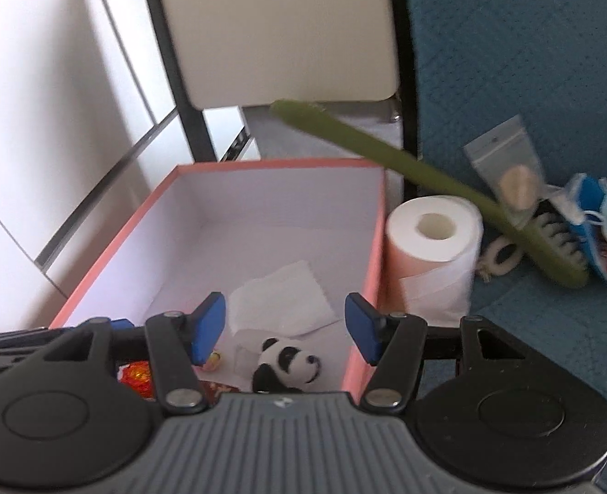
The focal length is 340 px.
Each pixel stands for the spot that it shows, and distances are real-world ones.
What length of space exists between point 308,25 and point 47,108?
37.9 cm

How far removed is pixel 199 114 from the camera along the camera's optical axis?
47.0cm

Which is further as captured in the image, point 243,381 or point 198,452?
point 243,381

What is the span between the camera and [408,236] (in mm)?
311

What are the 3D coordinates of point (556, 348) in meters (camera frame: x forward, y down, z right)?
(0.284, 0.116, 0.274)

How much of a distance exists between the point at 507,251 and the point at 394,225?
6.64 inches

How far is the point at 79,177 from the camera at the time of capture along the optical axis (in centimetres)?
43.8

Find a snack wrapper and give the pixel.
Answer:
(213, 389)

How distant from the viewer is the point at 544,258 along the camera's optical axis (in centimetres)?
31.1

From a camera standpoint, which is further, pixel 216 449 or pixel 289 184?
pixel 289 184

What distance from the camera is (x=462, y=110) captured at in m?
0.316

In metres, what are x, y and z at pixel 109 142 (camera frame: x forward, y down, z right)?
(0.487, -0.171, -0.325)

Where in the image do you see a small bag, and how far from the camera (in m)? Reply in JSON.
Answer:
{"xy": [508, 173], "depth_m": 0.325}

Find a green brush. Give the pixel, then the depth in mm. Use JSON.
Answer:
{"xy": [417, 178], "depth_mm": 351}

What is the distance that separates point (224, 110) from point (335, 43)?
1.881 ft

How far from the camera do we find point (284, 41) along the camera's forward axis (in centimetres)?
34.4

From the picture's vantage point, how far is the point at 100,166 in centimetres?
47.6

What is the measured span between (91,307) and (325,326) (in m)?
0.272

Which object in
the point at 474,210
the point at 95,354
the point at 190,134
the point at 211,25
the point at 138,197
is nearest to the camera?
the point at 95,354

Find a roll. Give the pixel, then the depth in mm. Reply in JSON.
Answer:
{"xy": [433, 251], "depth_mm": 292}

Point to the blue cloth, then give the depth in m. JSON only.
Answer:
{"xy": [531, 72], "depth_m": 0.264}

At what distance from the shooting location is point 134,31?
48.2 centimetres
